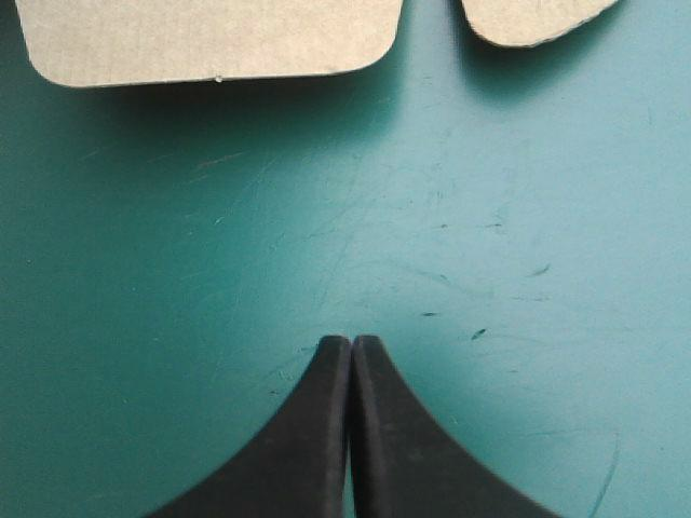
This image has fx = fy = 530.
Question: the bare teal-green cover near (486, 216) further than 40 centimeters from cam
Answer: nope

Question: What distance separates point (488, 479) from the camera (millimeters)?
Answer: Roughly 68 millimeters from the viewpoint.

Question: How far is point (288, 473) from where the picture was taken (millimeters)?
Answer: 68 millimeters, roughly.

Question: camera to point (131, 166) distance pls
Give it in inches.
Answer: Roughly 8.9 inches from the viewpoint.

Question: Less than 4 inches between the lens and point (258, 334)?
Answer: nope

